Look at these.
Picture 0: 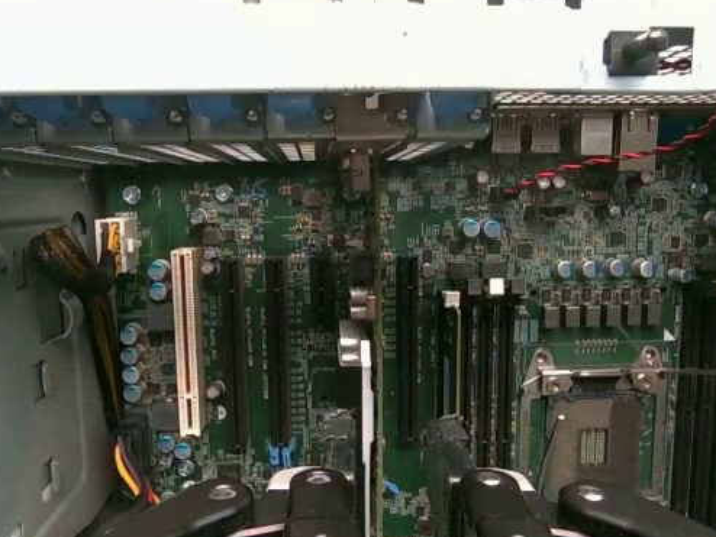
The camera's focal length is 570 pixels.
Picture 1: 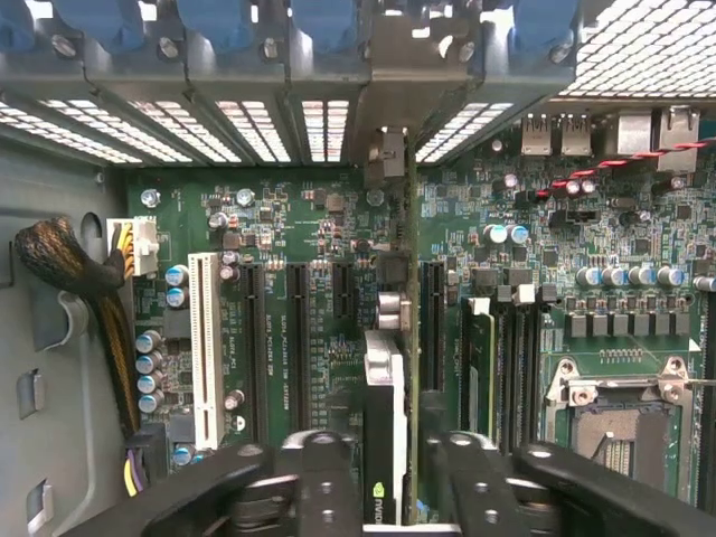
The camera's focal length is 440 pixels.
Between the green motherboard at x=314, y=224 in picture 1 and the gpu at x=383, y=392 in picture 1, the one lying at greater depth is the green motherboard.
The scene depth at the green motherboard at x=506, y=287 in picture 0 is 26.1 cm.
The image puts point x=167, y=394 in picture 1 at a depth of 20.0 cm.
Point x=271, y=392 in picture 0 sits 27.1 cm from the camera.
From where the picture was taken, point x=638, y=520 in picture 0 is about 9.1 cm away.
